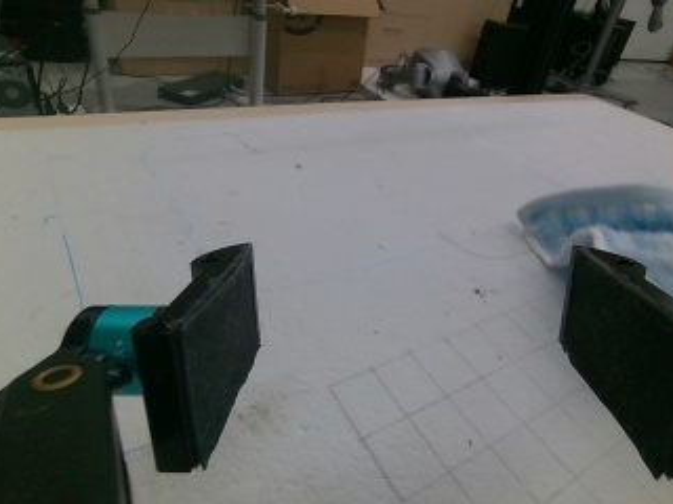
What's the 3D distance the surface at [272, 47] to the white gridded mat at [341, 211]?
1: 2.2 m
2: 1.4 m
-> 1
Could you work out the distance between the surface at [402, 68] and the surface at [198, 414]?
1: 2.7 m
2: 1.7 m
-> 1
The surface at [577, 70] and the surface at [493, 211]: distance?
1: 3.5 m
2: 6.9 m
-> 1
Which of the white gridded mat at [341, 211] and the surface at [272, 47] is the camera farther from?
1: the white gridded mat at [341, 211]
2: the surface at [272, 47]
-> 2
